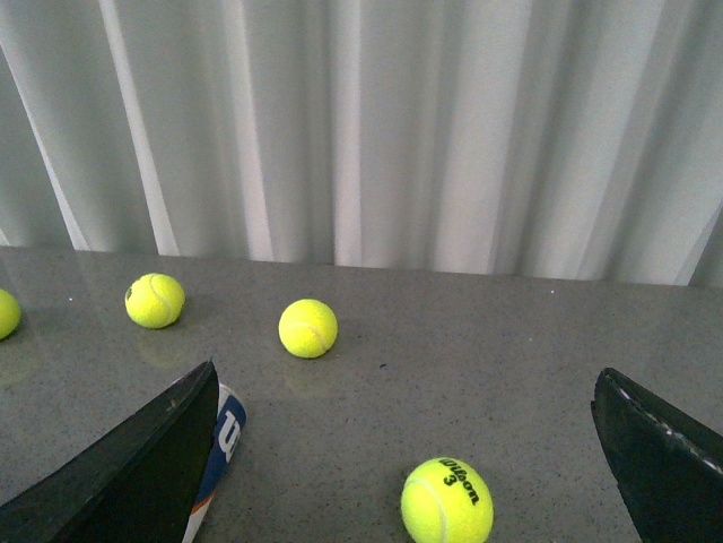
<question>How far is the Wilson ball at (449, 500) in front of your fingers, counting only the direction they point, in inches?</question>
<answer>Approx. 4.4 in.</answer>
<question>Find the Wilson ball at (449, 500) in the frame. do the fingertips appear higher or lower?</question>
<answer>The fingertips are higher in the frame.</answer>
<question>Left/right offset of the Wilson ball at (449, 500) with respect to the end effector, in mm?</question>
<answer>For the Wilson ball at (449, 500): 51 mm to the right.</answer>
